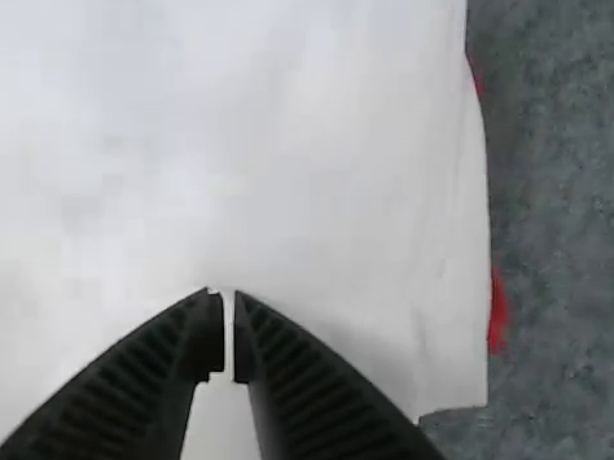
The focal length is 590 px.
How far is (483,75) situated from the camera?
0.203 meters

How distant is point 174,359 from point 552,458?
18.7 centimetres

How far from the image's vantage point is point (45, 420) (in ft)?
0.292

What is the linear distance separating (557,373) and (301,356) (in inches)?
6.09

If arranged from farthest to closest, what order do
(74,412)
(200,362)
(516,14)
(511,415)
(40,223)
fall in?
(511,415)
(516,14)
(40,223)
(200,362)
(74,412)

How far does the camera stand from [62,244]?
14.2 centimetres

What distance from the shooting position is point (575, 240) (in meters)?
0.221

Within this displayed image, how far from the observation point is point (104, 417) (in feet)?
0.297

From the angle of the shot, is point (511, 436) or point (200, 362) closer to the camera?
point (200, 362)

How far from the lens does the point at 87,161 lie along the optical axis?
139mm

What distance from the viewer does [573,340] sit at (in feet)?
0.748

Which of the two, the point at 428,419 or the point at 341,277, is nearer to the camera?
the point at 341,277

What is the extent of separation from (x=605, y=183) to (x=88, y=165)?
0.583ft

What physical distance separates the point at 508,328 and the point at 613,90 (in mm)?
91

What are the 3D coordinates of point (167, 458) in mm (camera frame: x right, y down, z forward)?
(-23, 38, 98)

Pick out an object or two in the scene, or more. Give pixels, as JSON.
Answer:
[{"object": "white shirt", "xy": [179, 121]}]

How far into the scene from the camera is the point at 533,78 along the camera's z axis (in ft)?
0.677

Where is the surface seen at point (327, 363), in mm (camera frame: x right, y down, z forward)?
(4, 25, 109)
